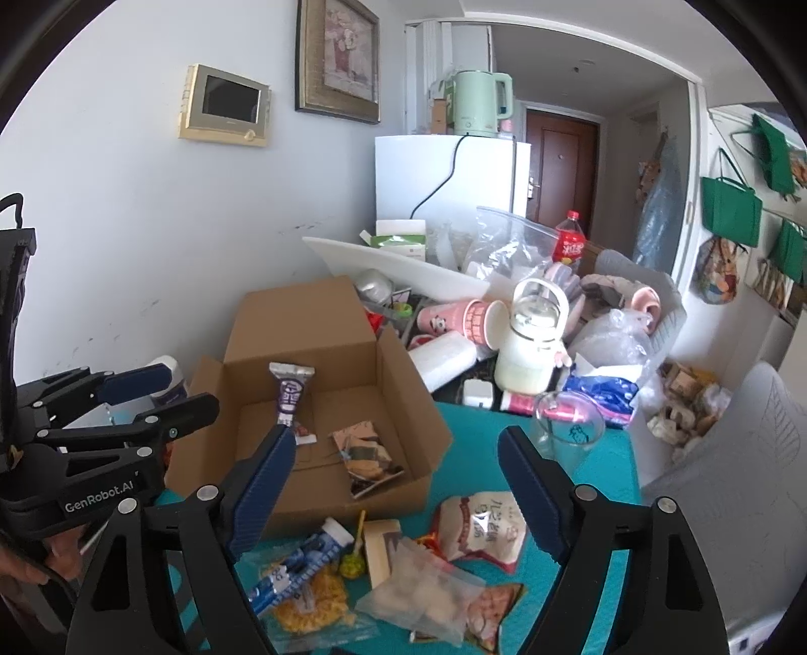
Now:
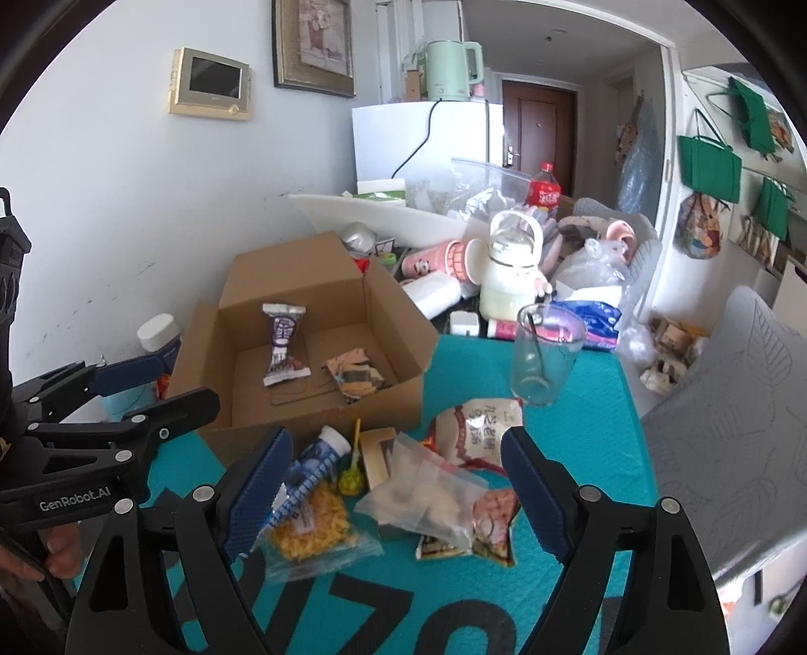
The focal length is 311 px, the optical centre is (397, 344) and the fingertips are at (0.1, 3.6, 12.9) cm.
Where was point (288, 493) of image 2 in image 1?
[291, 580]
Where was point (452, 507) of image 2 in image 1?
[448, 608]
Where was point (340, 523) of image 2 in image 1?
[339, 607]
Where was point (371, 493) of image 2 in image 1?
[372, 591]
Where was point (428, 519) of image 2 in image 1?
[424, 619]
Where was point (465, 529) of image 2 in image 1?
[458, 627]
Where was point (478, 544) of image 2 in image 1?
[469, 635]
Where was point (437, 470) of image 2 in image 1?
[437, 573]
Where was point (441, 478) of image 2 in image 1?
[440, 581]
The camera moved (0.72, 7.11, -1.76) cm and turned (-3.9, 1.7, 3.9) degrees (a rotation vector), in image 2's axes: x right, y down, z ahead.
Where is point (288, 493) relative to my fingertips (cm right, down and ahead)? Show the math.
In image 1: (291, 580)
Lens distortion: too large to triangulate
Depth ≈ 22.9 cm
Right of the camera ≈ -9.1 cm
Down from the camera ≈ 12.6 cm
From the fingertips = (right, down, depth) - fingertips = (-9.1, 12.6, 22.9) - (0.1, 3.6, 12.9) = (-9.2, 9.0, 10.0) cm
Would the fingertips close on that exact spot? no
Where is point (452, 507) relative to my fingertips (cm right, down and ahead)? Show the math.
In image 1: (448, 608)
Lens distortion: too large to triangulate
Depth ≈ 20.1 cm
Right of the camera ≈ 4.0 cm
Down from the camera ≈ 11.8 cm
From the fingertips = (right, down, depth) - fingertips = (4.0, 11.8, 20.1) - (0.1, 3.6, 12.9) = (3.9, 8.2, 7.2) cm
Would the fingertips close on that exact spot? no
